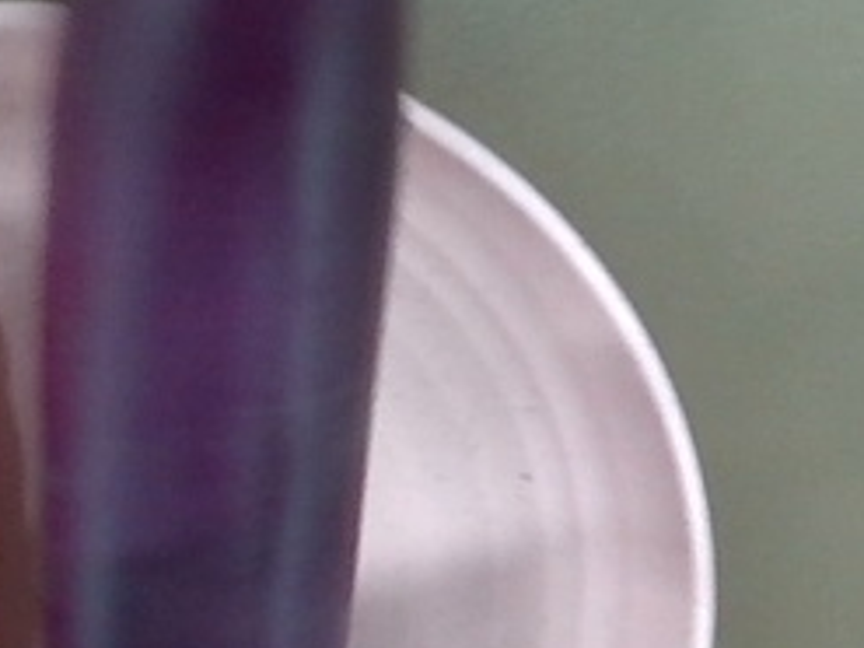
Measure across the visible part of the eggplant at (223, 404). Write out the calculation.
Real span ≈ 4.5 cm
Edges: (43, 397), (368, 411)
Span in the image = √((368 − 43)² + (411 − 397)²) = 325 px
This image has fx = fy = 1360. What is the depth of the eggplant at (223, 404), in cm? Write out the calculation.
Depth = focal length × real span ÷ span in the image = 1360 × 4.5 ÷ 325 = 18.8 cm
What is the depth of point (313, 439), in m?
0.186
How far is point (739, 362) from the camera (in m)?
0.233
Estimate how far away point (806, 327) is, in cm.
23.5
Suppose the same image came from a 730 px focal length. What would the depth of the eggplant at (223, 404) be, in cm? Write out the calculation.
Depth = focal length × real span ÷ span in the image = 730 × 4.5 ÷ 325 = 10.1 cm
